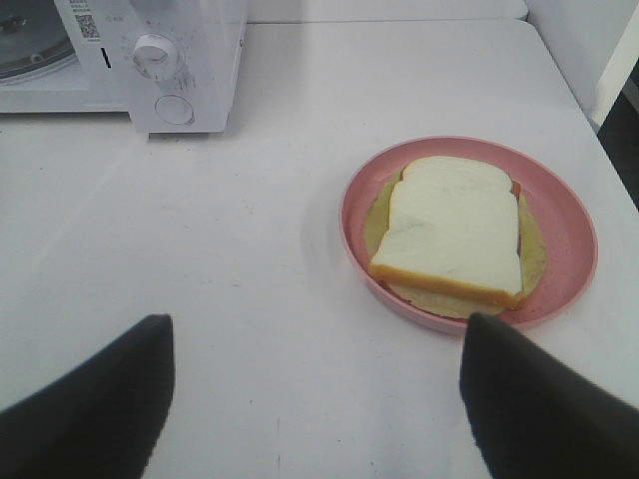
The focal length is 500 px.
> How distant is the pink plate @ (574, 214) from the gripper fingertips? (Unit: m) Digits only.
0.385
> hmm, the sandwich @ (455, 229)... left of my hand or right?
right
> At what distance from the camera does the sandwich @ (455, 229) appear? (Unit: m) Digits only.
0.391
